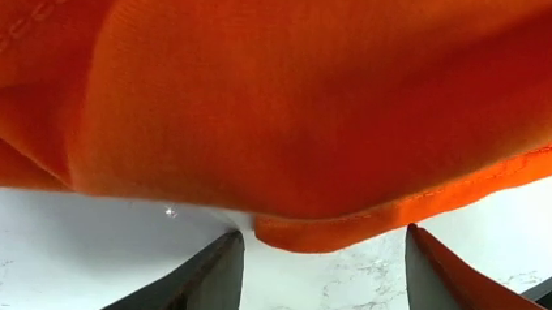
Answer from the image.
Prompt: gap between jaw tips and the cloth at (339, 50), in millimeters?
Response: Approximately 99 mm.

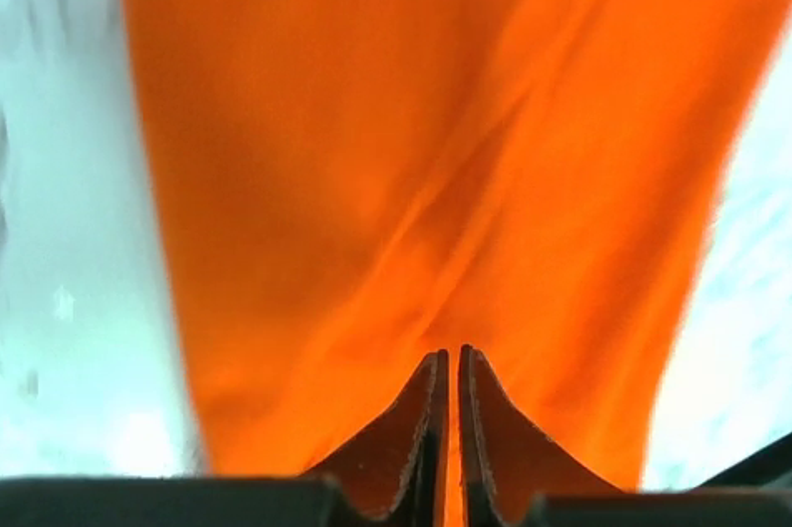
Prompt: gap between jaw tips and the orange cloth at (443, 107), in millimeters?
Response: Approximately 69 mm.

